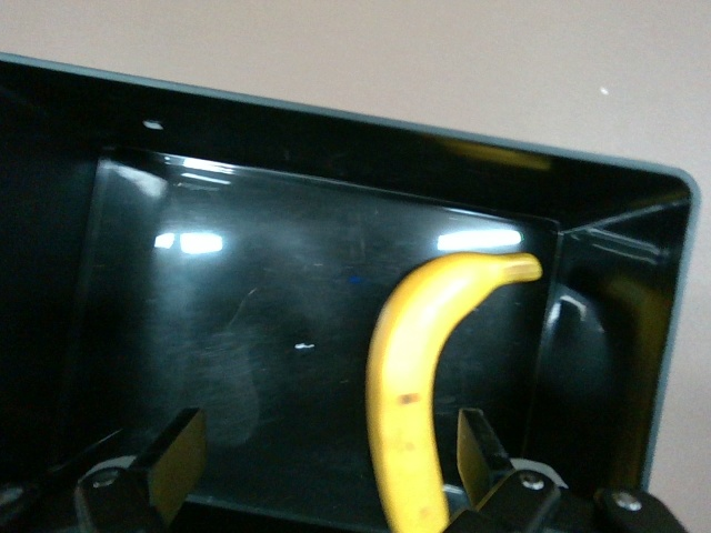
Query: Relative to the hand, does the banana @ column 412, row 389 fall on the left or right? Answer in a sentence.
Result: It's right for the banana @ column 412, row 389.
Query: Tell me the distance from the viewpoint to the banana @ column 412, row 389. Tell me briefly.
Result: About 23.5 centimeters.
